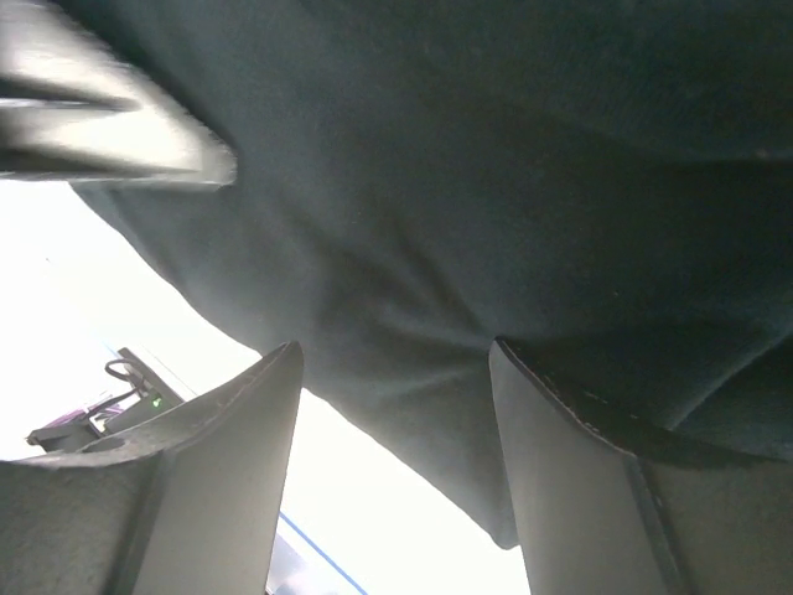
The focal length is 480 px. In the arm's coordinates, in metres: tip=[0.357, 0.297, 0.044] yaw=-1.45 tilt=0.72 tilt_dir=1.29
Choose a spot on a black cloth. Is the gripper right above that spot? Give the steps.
Black cloth: pixel (558, 176)
Spot straight below the gripper: (425, 326)
Gap right in the picture: about 0.031 m
Gap up in the picture: about 0.057 m
Picture right, in the arm's axes = (cos(yaw), sin(yaw)) = (cos(-1.45), sin(-1.45)) = (0.121, -0.993)
Picture up, in the arm's axes = (-sin(yaw), cos(yaw)) = (0.993, 0.121)
Move = gap right * picture right + gap up * picture up = 0.031 * (0.121, -0.993) + 0.057 * (0.993, 0.121) = (0.060, -0.024) m
New position = tip + move = (0.357, 0.297) + (0.060, -0.024) = (0.417, 0.273) m
Distance to move = sqrt(0.060^2 + (-0.024)^2) = 0.065 m
Lined up (within 0.02 m)? 0.065 >= 0.02, so no
